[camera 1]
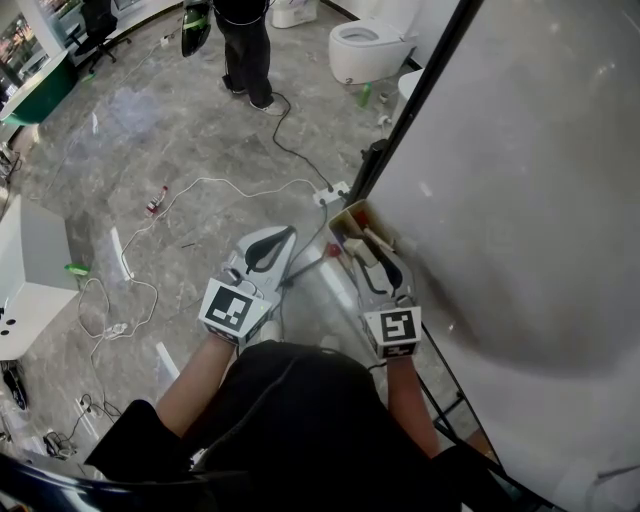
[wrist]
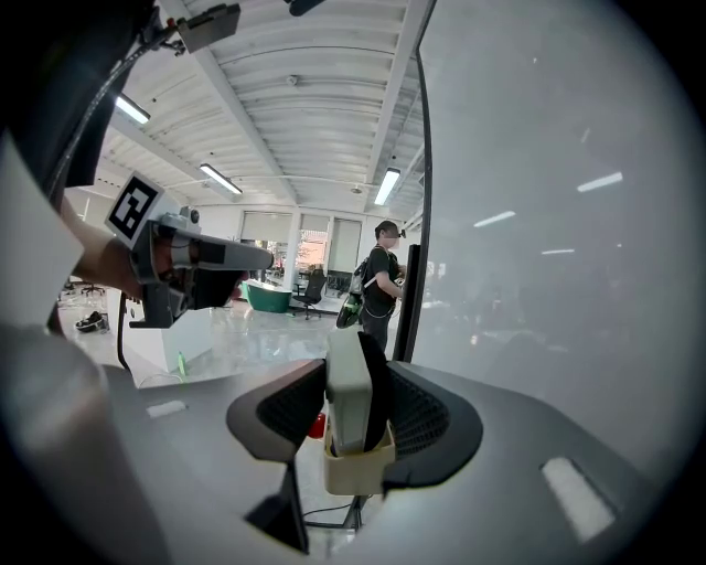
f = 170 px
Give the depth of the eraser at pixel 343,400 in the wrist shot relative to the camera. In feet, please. 0.3 feet.
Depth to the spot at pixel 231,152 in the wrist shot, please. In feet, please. 6.2 feet.
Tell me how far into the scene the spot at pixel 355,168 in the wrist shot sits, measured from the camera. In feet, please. 7.9 feet.
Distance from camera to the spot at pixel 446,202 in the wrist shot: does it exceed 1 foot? No.
